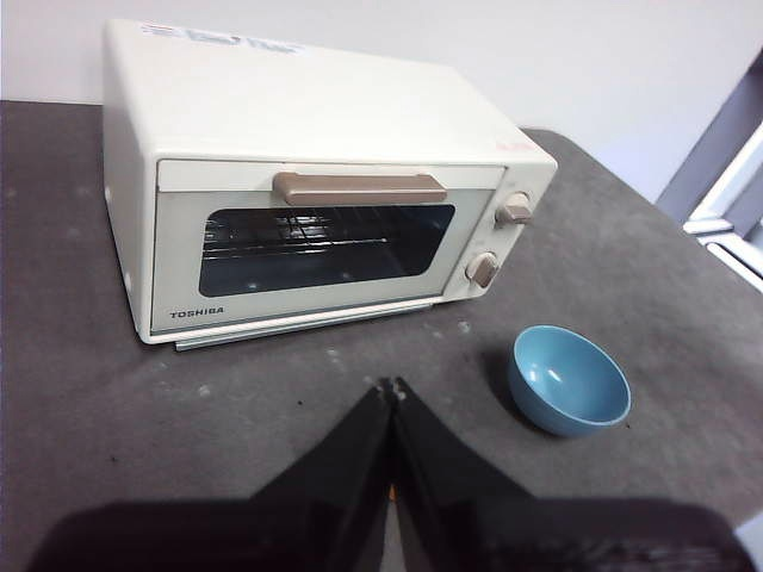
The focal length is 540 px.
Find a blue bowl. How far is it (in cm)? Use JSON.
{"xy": [568, 386], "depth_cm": 56.8}
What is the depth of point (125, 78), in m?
0.390
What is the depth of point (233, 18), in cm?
74.0
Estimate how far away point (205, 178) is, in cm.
35.4
